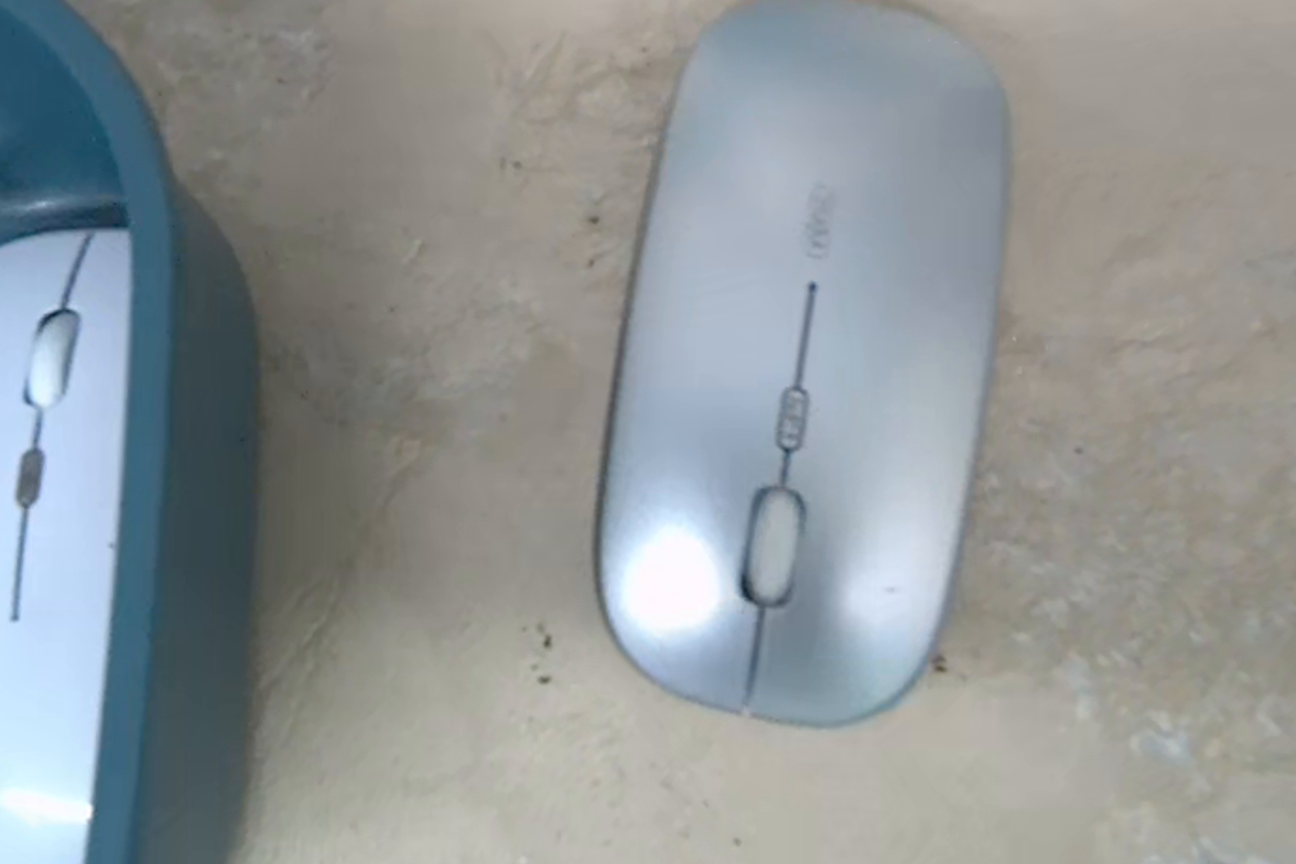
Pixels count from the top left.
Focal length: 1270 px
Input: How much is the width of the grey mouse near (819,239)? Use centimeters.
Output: 5.6 cm
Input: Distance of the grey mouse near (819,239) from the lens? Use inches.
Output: 7.7 in
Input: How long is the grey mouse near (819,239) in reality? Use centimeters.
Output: 11.0 cm
